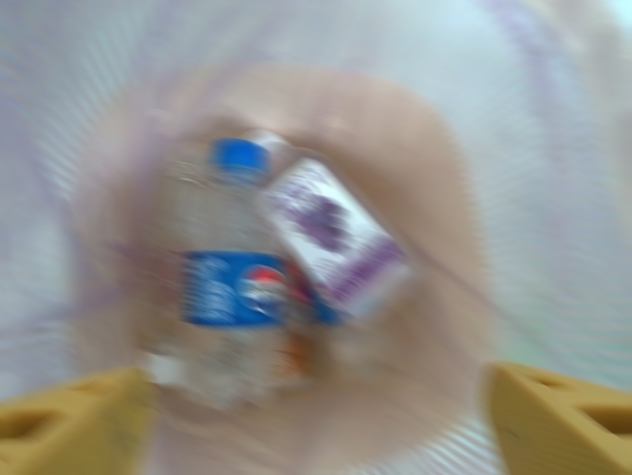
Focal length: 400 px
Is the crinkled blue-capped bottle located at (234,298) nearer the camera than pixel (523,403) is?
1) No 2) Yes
1)

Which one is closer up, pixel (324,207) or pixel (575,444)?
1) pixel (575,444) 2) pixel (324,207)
1)

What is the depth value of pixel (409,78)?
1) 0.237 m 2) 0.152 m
1)

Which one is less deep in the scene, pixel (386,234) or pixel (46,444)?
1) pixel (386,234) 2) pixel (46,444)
2)

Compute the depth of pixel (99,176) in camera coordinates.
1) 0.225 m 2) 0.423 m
1)

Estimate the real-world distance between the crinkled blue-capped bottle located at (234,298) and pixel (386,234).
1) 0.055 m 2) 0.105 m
2)

